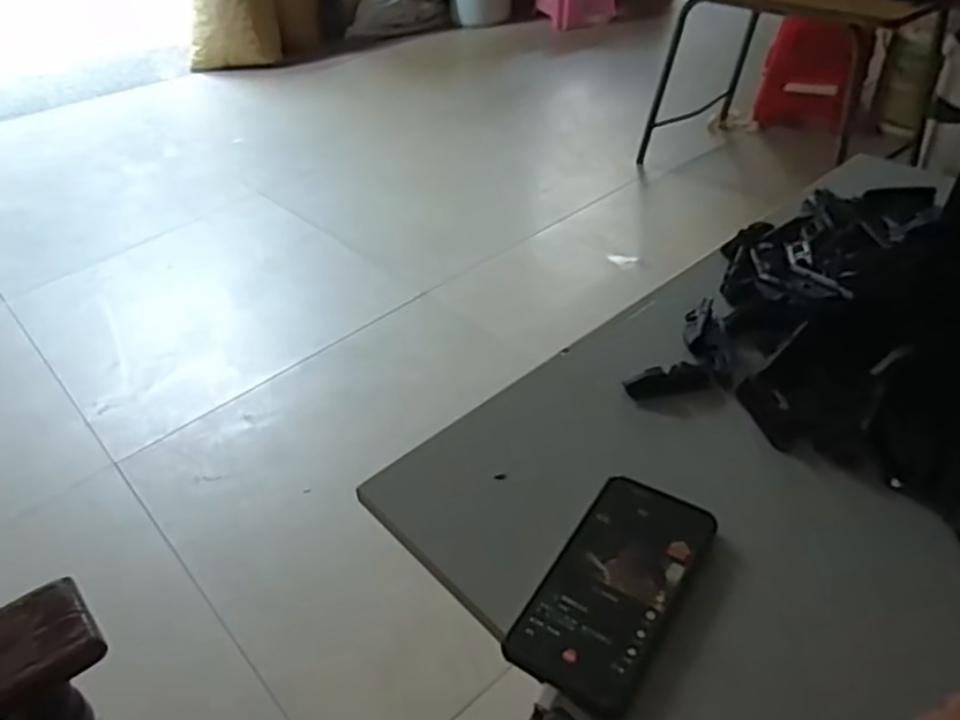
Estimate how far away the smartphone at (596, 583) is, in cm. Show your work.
Edges: (678, 498), (561, 692)
Physical size parallel to the image plane ≈ 15.1 cm
Size in the image = √((678 − 561)² + (692 − 498)²) = 227 px
Focal length ≈ 720 px
Distance = focal length × physical size / size in the image = 720 × 15.1 / 227 = 47.9 cm
